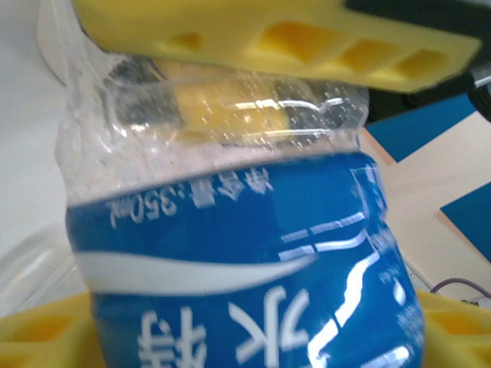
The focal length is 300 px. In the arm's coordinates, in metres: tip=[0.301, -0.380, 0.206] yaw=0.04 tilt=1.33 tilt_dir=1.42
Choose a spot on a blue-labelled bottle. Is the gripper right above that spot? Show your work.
Blue-labelled bottle: at (234, 245)
Spot straight below the gripper: below the image
Error right in the image ≈ -0.031 m
Error up in the image ≈ -0.015 m, after correcting for the viewing angle (in raw pixels, the point is above the landing spot)
Image right, in the arm's axes = (cos(yaw), sin(yaw)) = (cos(0.04), sin(0.04)) = (0.999, 0.040)
Image up, in the arm's axes = (-sin(yaw), cos(yaw)) = (-0.040, 0.999)
Move = error right · image right + error up · image up = -0.031 · (0.999, 0.040) + (-0.015) · (-0.040, 0.999) = (-0.030, -0.016) m
Target = tip + move = (0.301, -0.380) + (-0.030, -0.016) = (0.271, -0.396) m
Length of the move = √((-0.030)² + (-0.016)²) = 0.034 m
Lined up (within 0.02 m)? 0.034 ≥ 0.02, so no
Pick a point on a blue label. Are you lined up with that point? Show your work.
Blue label: at (268, 266)
Spot straight below the gripper: below the image
Error right in the image ≈ -0.026 m
Error up in the image ≈ -0.017 m, after correcting for the viewing angle (in raw pixels, the point is above the landing spot)
Image right, in the arm's axes = (cos(yaw), sin(yaw)) = (cos(0.04), sin(0.04)) = (0.999, 0.040)
Image up, in the arm's axes = (-sin(yaw), cos(yaw)) = (-0.040, 0.999)
Move = error right · image right + error up · image up = -0.026 · (0.999, 0.040) + (-0.017) · (-0.040, 0.999) = (-0.025, -0.018) m
Target = tip + move = (0.301, -0.380) + (-0.025, -0.018) = (0.276, -0.398) m
Length of the move = √((-0.025)² + (-0.018)²) = 0.031 m
Lined up (within 0.02 m)? 0.031 ≥ 0.02, so no
